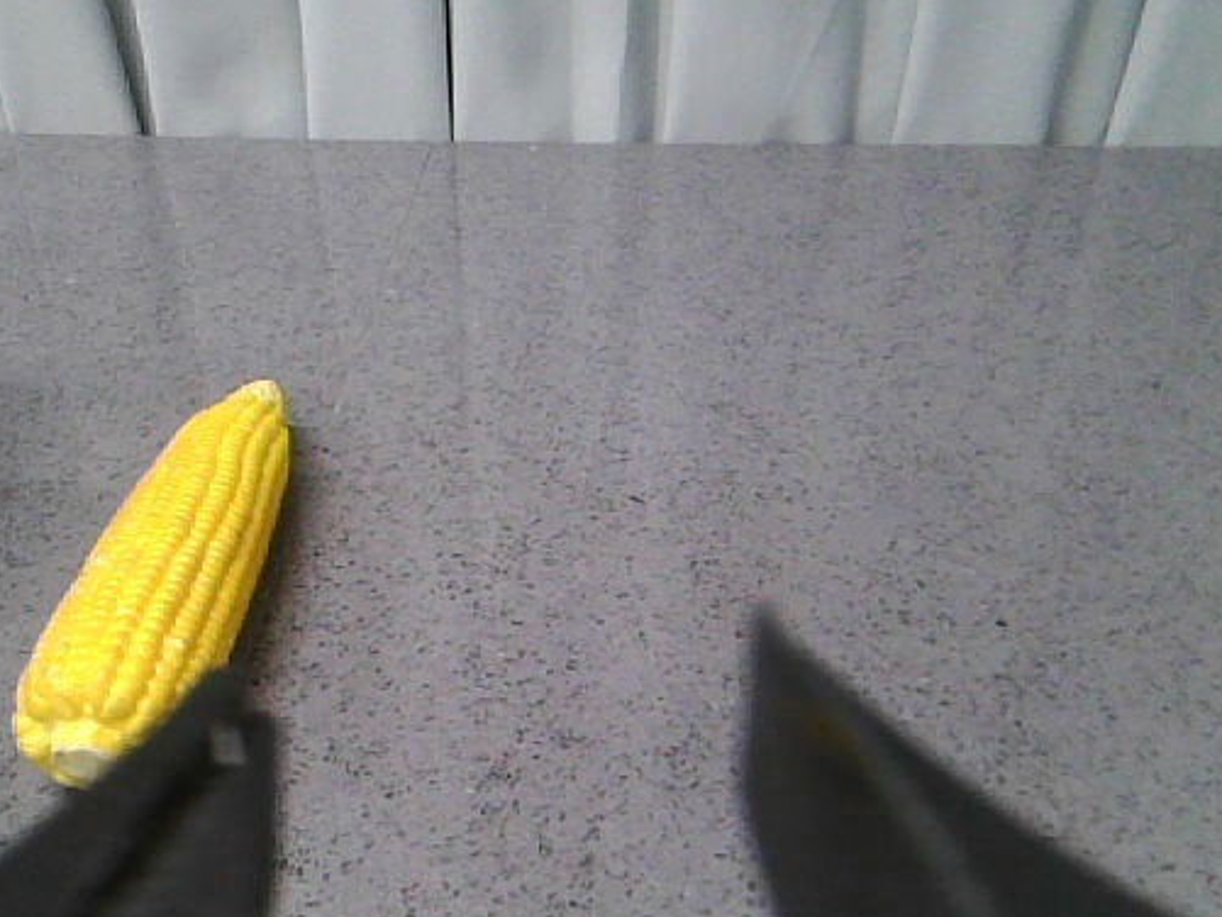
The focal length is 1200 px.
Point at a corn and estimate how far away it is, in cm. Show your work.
Pixel: (150, 615)
Opposite edges: (97, 540), (240, 626)
Span in the image = √((240 - 97)² + (626 - 540)²) = 167 px
Actual span ≈ 4.9 cm
Distance from the camera = focal length · actual span / span in the image = 1200 · 4.9 / 167 = 35.2 cm
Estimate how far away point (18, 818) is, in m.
0.331
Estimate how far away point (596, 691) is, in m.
0.364
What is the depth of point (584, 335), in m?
0.542
